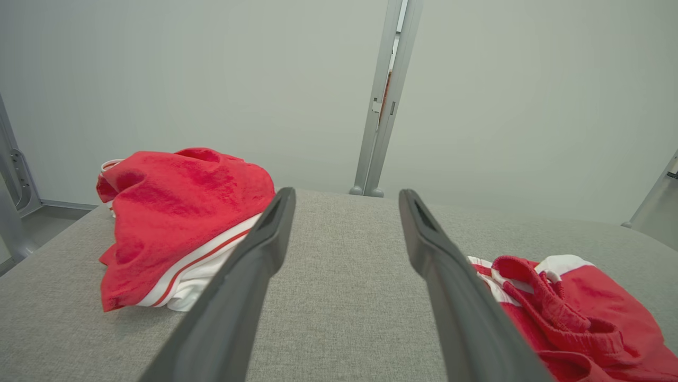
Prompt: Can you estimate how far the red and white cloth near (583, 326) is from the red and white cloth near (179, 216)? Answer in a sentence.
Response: The Euclidean distance from the red and white cloth near (179, 216) to the red and white cloth near (583, 326) measures 36.8 cm.

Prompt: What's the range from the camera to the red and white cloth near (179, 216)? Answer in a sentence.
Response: The distance from the camera to the red and white cloth near (179, 216) comes out to 23.1 cm.

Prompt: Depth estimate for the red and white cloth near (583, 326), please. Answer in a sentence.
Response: The camera sees the red and white cloth near (583, 326) at a depth of 21.3 cm.

